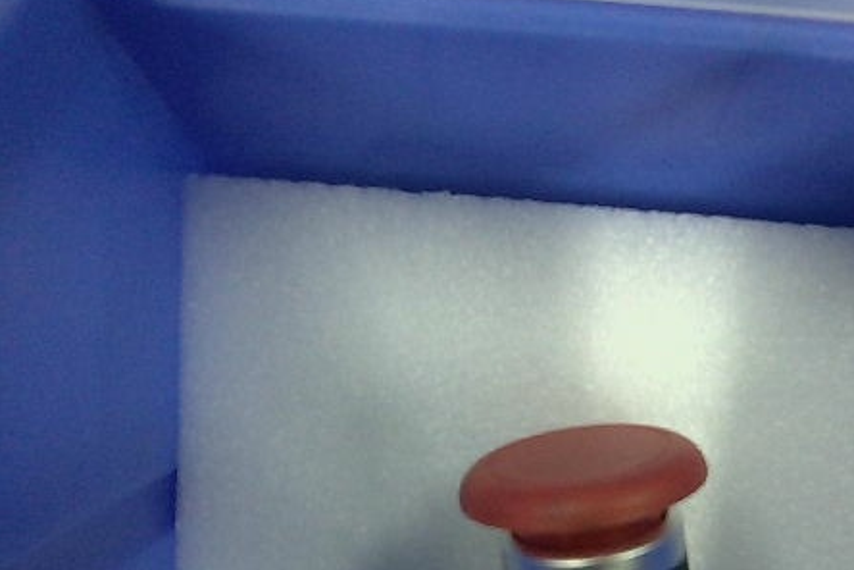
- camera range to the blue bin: 4.5 in.
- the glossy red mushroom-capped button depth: 5.2 in.
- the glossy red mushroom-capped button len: 1.5 in.
